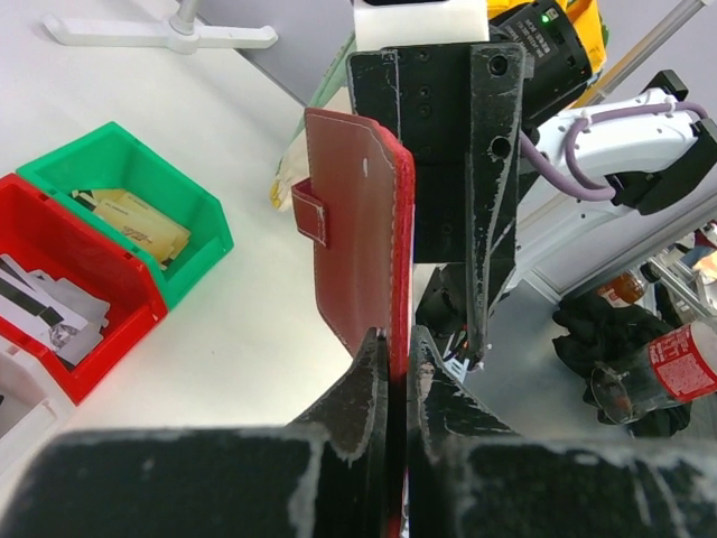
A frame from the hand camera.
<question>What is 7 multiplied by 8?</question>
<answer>7 multiplied by 8 is 56.</answer>
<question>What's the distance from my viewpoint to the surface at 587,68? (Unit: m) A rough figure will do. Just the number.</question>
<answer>0.26</answer>
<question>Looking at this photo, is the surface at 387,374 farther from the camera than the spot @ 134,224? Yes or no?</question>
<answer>no</answer>
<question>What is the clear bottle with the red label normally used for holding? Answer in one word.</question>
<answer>Drinks</answer>
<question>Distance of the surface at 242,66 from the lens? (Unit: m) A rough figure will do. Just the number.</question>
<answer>0.84</answer>
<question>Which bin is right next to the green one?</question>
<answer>The red bin is right next to the green bin.</answer>
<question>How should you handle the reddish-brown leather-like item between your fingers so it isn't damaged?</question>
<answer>Grip it firmly enough that it doesn't slip, but gently enough not to crease or mark its surface.</answer>
